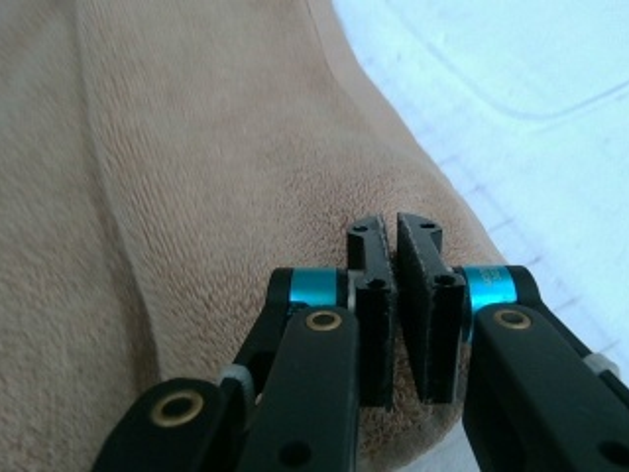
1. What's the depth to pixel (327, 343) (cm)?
roughly 6.6 cm
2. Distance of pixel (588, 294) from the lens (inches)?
roughly 6.0 in
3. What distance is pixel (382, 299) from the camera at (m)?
roughly 0.081 m
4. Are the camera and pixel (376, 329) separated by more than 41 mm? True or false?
true
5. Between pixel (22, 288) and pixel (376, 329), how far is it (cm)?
roughly 14.6 cm
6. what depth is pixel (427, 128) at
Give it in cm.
roughly 20.3 cm
